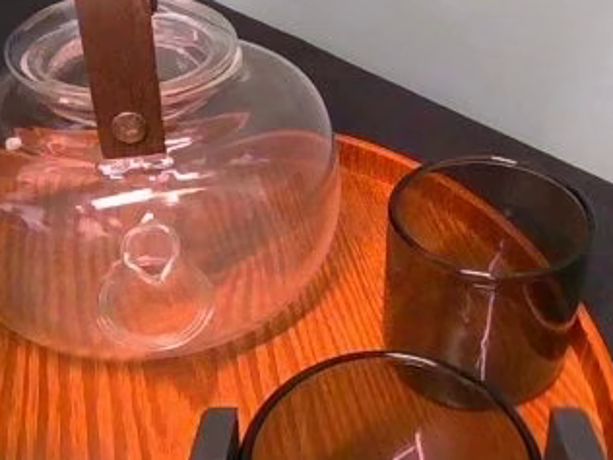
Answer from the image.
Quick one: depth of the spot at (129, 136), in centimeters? 21.9
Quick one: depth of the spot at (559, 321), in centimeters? 23.4
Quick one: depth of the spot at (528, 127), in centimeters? 40.5
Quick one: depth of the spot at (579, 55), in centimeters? 36.3
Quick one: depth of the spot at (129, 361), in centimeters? 27.2
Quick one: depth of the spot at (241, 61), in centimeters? 27.1
